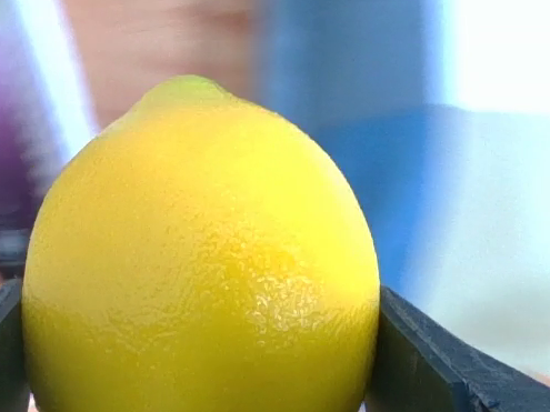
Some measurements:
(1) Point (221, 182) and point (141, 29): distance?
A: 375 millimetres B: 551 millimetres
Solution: A: 375 millimetres
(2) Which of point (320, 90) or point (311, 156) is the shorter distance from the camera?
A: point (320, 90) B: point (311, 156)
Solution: B: point (311, 156)
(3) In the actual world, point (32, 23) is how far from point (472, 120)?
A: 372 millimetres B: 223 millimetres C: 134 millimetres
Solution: B: 223 millimetres
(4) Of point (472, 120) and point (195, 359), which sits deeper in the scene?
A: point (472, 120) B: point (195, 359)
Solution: A: point (472, 120)
